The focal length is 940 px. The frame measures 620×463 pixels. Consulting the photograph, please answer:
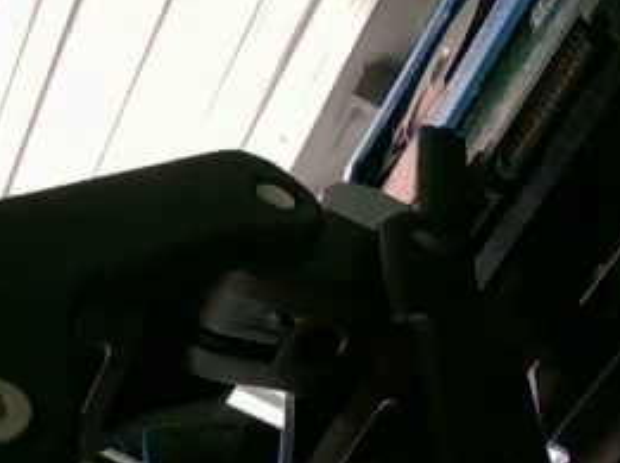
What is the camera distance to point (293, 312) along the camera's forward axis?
0.354 feet

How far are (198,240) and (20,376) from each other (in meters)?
0.028

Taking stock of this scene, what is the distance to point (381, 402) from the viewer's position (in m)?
0.096

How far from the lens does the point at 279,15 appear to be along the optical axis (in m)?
0.474

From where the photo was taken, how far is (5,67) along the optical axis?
0.513 m

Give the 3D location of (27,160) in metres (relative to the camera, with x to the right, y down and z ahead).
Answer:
(-0.150, -0.037, 0.537)

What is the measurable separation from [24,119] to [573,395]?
0.445m

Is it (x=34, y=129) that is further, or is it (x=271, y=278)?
(x=34, y=129)

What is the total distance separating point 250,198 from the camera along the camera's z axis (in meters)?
0.109

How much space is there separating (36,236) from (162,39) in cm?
41.2

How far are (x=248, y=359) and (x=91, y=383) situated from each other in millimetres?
19

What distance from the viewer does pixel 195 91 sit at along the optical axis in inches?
19.69

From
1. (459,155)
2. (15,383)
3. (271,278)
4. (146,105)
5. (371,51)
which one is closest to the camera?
(15,383)

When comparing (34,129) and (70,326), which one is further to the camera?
(34,129)

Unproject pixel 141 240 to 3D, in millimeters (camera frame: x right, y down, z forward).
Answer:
(-16, 1, 97)

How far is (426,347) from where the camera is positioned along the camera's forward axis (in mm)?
93

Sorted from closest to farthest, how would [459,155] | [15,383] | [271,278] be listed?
[15,383], [271,278], [459,155]

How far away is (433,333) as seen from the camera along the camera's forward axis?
0.314ft

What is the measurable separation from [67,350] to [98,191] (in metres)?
0.025

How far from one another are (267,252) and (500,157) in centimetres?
4.6

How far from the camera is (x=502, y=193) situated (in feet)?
0.432

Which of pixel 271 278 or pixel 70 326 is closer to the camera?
pixel 70 326

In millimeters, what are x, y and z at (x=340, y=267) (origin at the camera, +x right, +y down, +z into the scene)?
(4, 4, 111)
